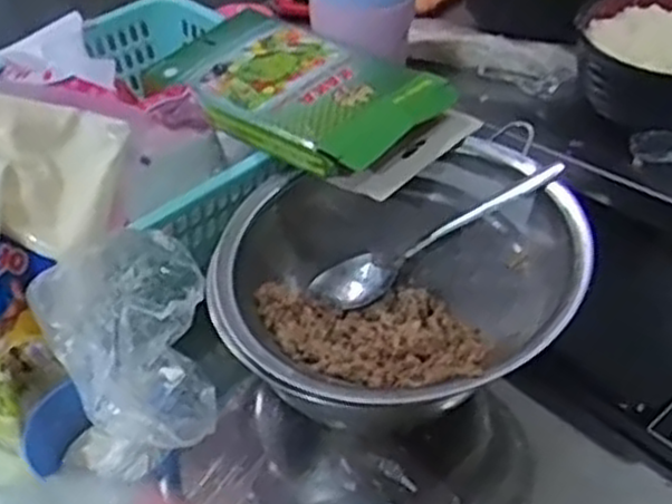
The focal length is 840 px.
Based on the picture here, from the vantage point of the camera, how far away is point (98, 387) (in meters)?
0.39

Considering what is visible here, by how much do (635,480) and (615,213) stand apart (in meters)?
0.22

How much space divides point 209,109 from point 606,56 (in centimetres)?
29.0

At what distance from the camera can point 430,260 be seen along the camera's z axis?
0.55 m

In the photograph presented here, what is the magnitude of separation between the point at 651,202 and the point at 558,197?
13.8 cm

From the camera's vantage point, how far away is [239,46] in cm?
61.7

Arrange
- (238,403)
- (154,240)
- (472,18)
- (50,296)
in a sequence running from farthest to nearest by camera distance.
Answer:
(472,18) → (238,403) → (154,240) → (50,296)

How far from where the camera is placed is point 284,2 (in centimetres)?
81.5

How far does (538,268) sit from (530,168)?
7.3 centimetres

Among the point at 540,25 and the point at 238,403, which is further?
the point at 540,25

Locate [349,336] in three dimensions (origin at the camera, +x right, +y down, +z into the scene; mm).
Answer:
(8, 50, 490)

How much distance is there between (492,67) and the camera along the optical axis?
28.34 inches

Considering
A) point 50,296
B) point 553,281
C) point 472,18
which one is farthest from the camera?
point 472,18

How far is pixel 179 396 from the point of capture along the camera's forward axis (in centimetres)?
41.0

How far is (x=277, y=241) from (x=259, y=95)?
10.2 cm

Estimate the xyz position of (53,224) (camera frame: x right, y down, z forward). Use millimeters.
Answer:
(-149, -14, 439)

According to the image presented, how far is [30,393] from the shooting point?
0.46 meters

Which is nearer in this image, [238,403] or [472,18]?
[238,403]

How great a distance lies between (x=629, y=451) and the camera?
1.670 feet

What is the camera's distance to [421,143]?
55.4cm

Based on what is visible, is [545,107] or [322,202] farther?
[545,107]

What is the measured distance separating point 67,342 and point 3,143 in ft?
0.37

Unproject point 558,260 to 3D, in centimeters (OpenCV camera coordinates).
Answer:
(12.8, 0.5, 48.5)
